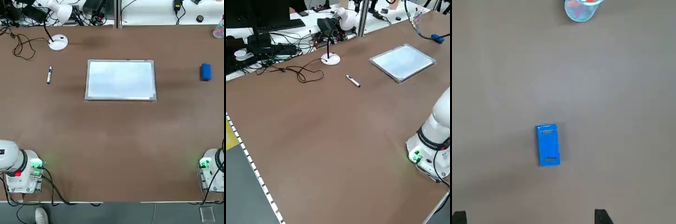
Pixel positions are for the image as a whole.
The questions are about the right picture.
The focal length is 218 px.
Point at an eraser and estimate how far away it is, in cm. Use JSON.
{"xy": [547, 145], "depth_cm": 55.5}
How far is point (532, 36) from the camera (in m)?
0.56
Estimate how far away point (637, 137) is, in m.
0.60
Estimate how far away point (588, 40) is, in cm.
56.3
